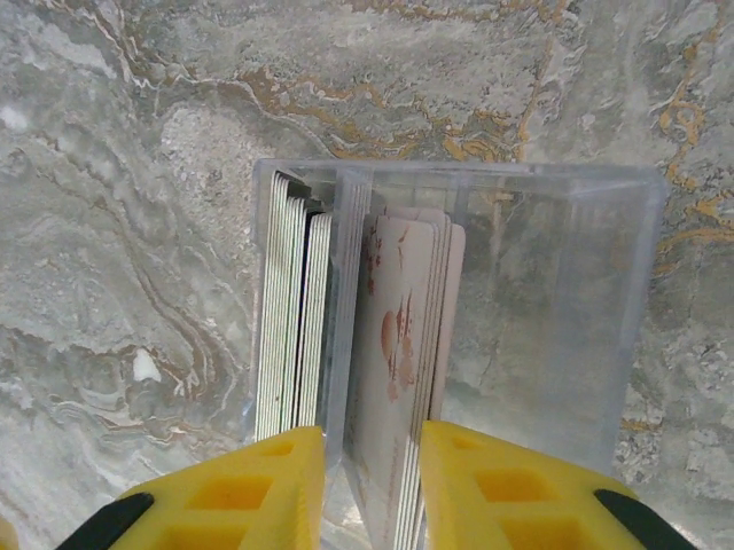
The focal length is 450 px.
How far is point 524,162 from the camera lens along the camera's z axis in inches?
5.42

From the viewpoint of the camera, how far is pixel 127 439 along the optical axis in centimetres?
24.6

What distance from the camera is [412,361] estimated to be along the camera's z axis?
9.9 cm

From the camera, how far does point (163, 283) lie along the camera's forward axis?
0.22 meters

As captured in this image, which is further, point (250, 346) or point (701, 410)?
point (250, 346)

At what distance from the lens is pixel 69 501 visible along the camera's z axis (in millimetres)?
281

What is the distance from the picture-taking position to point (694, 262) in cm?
12.0

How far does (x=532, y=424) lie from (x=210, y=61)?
0.19m

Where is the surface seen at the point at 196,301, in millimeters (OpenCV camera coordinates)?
(-81, 12, 211)

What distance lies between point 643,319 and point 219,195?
16.8 cm

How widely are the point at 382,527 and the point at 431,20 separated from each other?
153mm

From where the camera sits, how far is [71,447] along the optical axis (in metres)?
0.27

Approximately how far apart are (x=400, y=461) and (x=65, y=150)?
257 mm

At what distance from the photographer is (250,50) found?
183 mm

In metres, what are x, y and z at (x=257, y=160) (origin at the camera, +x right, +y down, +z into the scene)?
(-0.046, -0.048, 0.186)

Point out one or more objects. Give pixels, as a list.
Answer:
- clear box [551, 287]

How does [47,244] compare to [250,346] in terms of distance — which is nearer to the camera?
[250,346]

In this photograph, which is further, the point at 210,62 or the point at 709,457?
the point at 210,62
